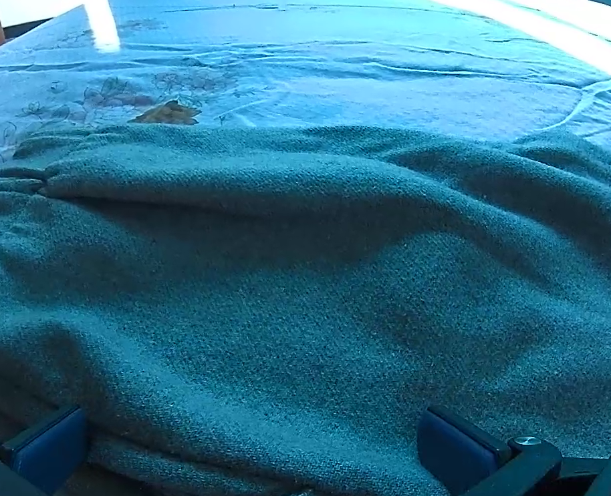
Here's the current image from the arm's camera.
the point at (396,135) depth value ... 25.5 cm.
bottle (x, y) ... Bottle not visible.
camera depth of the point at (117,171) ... 19.6 cm.
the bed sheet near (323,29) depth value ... 52.0 cm.
